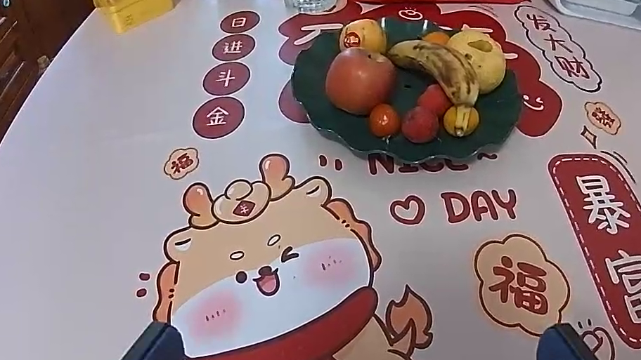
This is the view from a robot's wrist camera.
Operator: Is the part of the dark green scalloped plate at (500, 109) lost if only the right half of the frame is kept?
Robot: no
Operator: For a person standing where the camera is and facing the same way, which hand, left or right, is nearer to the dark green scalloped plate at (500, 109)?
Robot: right
